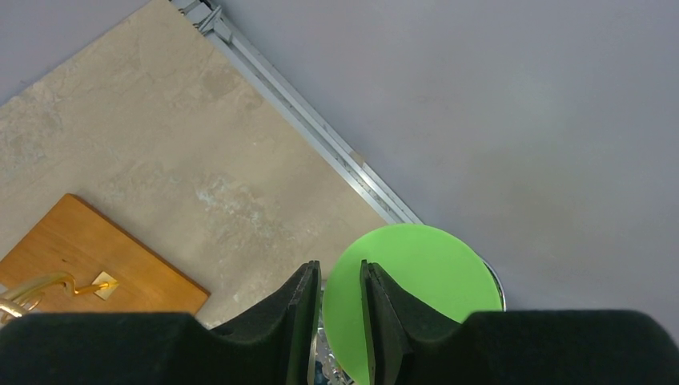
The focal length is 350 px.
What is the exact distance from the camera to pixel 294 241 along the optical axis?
477mm

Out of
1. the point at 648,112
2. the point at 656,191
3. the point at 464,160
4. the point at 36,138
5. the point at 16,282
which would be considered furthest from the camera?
the point at 36,138

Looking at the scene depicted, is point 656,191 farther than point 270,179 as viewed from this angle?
No

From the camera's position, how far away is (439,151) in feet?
1.229

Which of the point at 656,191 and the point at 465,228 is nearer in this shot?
the point at 656,191

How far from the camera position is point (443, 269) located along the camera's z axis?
0.489ft

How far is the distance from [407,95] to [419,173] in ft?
0.413

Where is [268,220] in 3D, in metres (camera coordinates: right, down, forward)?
(-0.106, 0.031, 0.474)

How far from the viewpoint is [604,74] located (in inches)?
7.55

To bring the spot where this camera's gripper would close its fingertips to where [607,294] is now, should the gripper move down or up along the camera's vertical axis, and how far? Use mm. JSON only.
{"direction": "down", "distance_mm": 69}

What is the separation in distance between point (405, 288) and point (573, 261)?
10.77 inches

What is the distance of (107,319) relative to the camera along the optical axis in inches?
1.30

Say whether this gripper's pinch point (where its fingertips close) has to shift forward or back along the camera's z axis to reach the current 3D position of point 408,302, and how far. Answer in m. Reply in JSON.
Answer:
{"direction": "back", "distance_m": 0.053}

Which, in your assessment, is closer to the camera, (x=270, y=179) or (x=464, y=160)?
(x=464, y=160)

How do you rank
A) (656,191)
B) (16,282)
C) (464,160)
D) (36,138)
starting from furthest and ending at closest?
(36,138), (16,282), (464,160), (656,191)

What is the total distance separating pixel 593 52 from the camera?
0.616 feet

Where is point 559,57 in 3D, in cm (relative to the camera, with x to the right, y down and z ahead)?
(12.6, -8.3, 20.4)

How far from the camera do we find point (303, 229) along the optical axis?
48.1 cm

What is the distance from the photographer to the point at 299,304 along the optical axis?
95 millimetres

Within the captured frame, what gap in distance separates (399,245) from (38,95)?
535 mm

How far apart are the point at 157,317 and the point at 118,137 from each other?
1.686ft

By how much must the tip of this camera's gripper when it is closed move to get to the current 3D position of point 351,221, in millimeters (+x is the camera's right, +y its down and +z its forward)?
(9, 8, 346)

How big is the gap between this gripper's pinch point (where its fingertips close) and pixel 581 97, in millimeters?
183

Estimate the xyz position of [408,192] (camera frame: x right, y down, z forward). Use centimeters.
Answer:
(9.1, -0.8, 50.7)

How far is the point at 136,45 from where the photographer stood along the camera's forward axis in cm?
47.3

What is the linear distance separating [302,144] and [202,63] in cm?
18.0

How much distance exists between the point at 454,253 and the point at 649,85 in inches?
5.58
